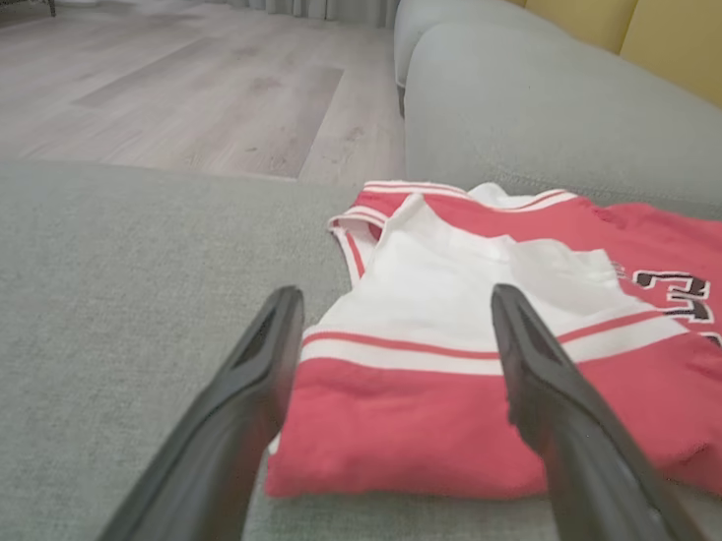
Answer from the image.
Q1. please estimate depth for pixel 470,158
Answer in centimetres. Round it. Use a full sentence.
A1. The distance from the camera to pixel 470,158 is 56 centimeters.

Q2. please estimate depth for pixel 487,278
Answer in centimetres. Round it. Use a full sentence.
A2. The distance from the camera to pixel 487,278 is 22 centimeters.

Q3. please estimate depth for pixel 416,504
Answer in centimetres. Round it. Use a full sentence.
A3. The distance from the camera to pixel 416,504 is 14 centimeters.

Q4. please estimate depth for pixel 392,161
Answer in centimetres. Round it. Use a full sentence.
A4. The distance from the camera to pixel 392,161 is 132 centimeters.

Q5. please estimate depth for pixel 136,113
Answer in centimetres. Round it. Use a full sentence.
A5. The distance from the camera to pixel 136,113 is 141 centimeters.

Q6. please estimate depth for pixel 367,202
Answer in centimetres. Round it. Use a full sentence.
A6. The distance from the camera to pixel 367,202 is 30 centimeters.

Q7. Please give distance of pixel 487,278 from pixel 433,377. Answer in centimetres. Round it. Use a full sentence.
A7. The segment joining pixel 487,278 and pixel 433,377 has a length of 7 centimeters.

